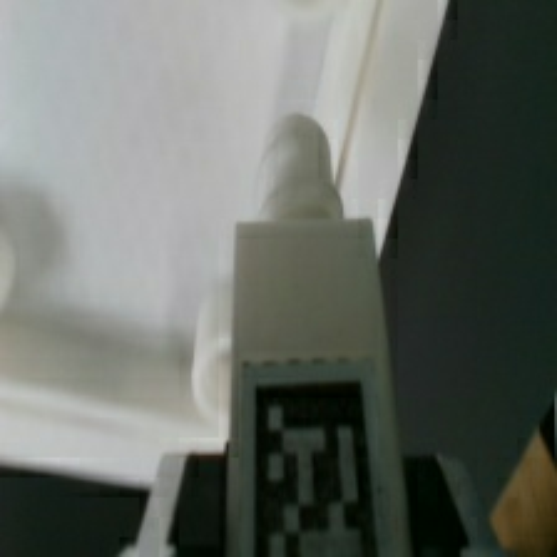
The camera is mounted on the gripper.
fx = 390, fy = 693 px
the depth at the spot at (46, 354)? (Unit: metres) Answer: About 0.186 metres.
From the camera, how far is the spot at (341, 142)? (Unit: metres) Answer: About 0.147 metres.
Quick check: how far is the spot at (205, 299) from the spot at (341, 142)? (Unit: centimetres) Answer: About 7.9 centimetres.
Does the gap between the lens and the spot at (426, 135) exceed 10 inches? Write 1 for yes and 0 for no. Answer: 0
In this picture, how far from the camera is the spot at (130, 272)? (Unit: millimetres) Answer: About 178 millimetres.
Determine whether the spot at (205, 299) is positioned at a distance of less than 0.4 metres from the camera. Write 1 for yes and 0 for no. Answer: 1
